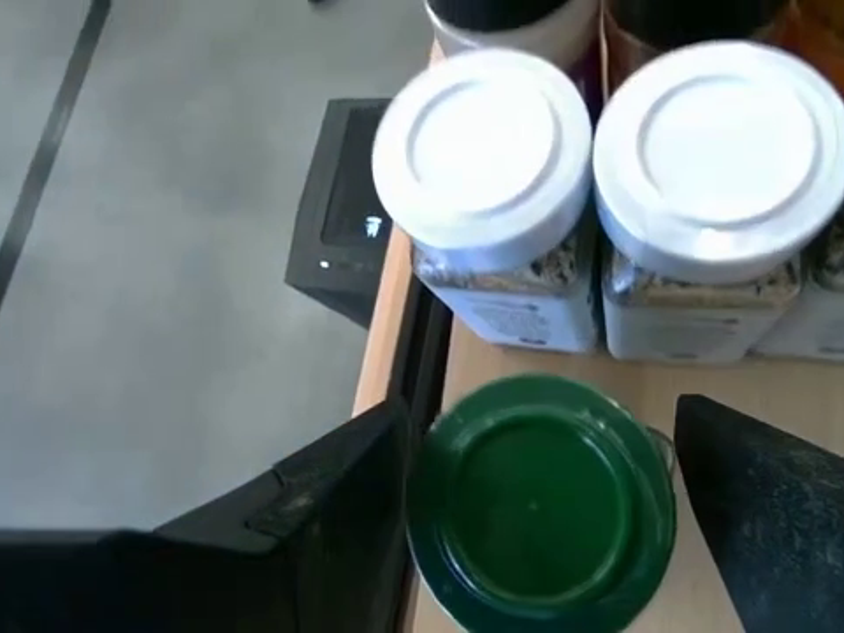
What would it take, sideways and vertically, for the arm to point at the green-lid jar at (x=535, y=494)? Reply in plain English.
Jog 0.4 cm to the left and 0.1 cm down.
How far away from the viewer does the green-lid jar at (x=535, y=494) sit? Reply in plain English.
Roughly 9.0 cm from the viewpoint.
